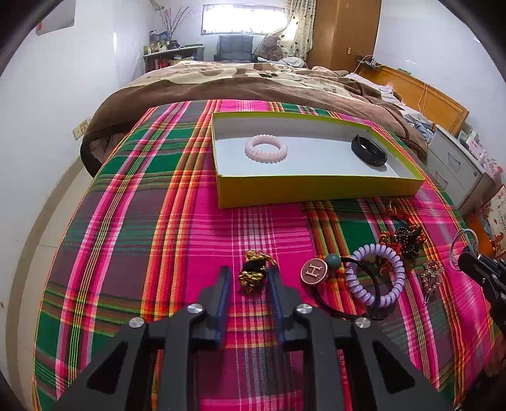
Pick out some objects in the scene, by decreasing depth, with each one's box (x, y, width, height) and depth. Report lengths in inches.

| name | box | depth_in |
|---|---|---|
| brown blanket | [81, 61, 346, 114] | 34.0 |
| black wristband | [351, 134, 36, 33] | 10.6 |
| yellow cardboard box | [212, 112, 212, 96] | 8.7 |
| pink spiral hair tie | [245, 134, 42, 29] | 8.4 |
| purple spiral hair tie | [345, 243, 60, 65] | 4.8 |
| black hair tie | [311, 257, 75, 64] | 4.4 |

